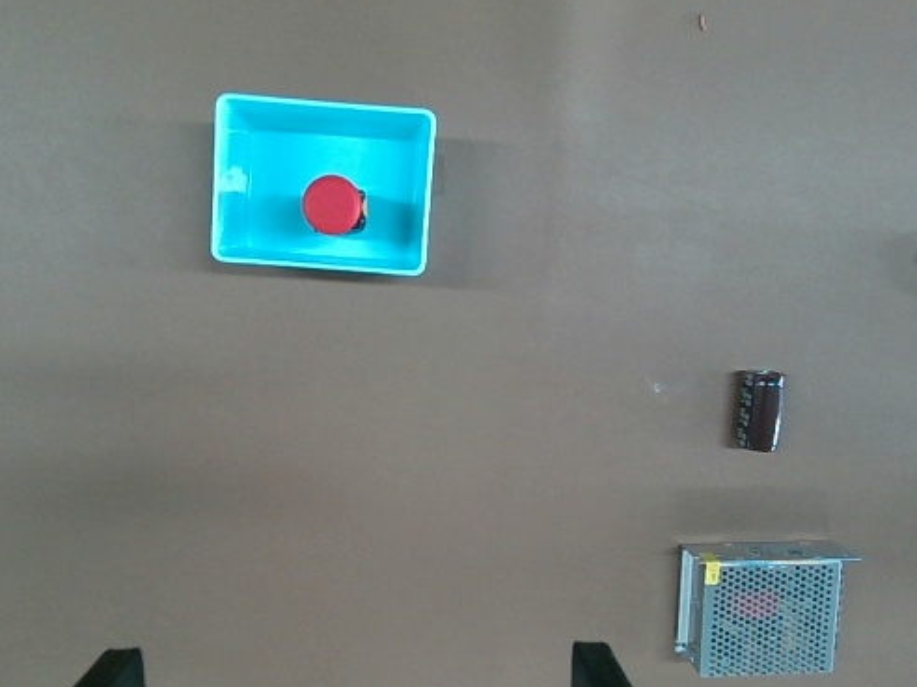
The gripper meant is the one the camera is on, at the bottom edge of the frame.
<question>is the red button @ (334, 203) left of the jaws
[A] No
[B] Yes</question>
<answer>[B]</answer>
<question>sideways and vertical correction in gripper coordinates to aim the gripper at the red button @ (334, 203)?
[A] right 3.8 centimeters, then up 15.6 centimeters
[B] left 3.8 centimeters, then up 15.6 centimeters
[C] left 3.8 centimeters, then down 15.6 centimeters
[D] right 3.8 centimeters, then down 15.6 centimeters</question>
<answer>[B]</answer>
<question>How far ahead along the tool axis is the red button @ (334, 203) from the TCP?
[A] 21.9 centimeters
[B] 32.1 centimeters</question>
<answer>[B]</answer>
